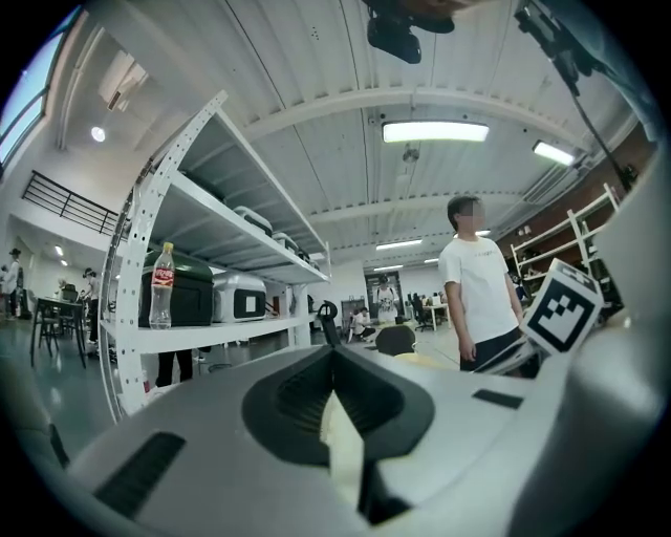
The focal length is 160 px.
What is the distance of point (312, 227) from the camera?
3.366 meters

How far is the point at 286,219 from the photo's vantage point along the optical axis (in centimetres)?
129.9

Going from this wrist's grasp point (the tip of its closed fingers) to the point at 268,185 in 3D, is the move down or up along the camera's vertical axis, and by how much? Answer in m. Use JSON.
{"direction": "up", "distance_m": 0.575}

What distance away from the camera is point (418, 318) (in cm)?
454.1

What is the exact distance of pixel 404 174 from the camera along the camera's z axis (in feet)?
6.849

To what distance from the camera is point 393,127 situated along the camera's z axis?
108.9cm

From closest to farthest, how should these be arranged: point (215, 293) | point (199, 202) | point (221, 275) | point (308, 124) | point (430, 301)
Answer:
1. point (199, 202)
2. point (215, 293)
3. point (221, 275)
4. point (308, 124)
5. point (430, 301)

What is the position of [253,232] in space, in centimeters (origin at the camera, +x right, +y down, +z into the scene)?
(-35.2, -15.7, 63.5)

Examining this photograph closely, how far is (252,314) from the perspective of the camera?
0.759 meters

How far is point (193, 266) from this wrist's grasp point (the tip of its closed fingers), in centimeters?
61.4

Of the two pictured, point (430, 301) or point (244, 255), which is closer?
point (244, 255)

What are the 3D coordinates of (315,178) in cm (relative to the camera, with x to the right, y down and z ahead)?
(-28.1, -131.0, 212.1)

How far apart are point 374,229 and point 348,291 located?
2.437 m

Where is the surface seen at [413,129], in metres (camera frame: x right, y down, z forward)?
(0.723, -1.271, 1.078)

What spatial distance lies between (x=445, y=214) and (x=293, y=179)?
3379 millimetres

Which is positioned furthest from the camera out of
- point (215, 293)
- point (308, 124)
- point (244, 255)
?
point (308, 124)

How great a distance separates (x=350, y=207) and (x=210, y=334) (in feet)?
9.598

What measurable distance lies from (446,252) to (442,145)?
179.9 centimetres

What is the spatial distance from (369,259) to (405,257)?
1209 mm

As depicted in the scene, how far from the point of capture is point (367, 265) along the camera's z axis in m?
5.332

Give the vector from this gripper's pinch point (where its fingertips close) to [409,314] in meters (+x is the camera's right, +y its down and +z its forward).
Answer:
(2.538, 1.498, 4.859)

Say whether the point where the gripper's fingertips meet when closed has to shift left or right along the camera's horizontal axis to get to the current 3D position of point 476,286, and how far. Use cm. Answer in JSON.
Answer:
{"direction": "right", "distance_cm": 79.8}

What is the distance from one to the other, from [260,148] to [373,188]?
1769mm

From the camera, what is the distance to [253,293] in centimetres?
78.5

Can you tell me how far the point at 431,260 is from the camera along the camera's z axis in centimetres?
480.4

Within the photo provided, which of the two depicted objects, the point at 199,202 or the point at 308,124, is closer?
the point at 199,202

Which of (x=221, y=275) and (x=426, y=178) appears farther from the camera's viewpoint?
(x=426, y=178)
